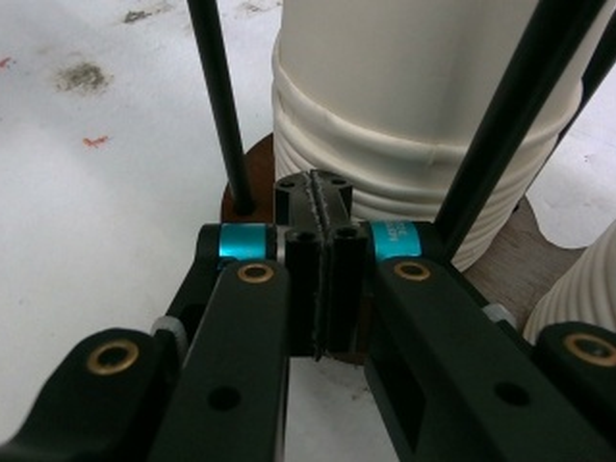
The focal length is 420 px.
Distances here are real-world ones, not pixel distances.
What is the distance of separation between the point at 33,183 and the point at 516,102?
0.586 ft

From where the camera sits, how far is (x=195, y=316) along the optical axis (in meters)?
0.071

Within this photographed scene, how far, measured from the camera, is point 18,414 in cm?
11.3

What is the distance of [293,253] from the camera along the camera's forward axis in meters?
0.077

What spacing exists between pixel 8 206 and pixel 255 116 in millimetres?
111

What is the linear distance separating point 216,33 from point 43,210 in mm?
109

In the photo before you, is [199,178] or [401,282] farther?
[199,178]

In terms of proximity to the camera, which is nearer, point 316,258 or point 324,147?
point 316,258

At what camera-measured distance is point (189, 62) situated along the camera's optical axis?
8.72 inches

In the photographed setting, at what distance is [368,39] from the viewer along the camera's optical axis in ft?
0.271

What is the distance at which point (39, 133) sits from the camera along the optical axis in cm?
18.5

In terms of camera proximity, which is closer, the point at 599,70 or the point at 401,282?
the point at 401,282

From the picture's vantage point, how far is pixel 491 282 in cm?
14.3

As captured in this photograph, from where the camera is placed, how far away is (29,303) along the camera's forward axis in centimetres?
13.4

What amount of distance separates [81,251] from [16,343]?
0.037 metres

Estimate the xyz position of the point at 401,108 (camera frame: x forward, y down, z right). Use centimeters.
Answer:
(8.8, -2.5, 1.9)

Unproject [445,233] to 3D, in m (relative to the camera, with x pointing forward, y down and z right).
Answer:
(0.079, 0.001, 0.025)

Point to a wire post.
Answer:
(216, 106)
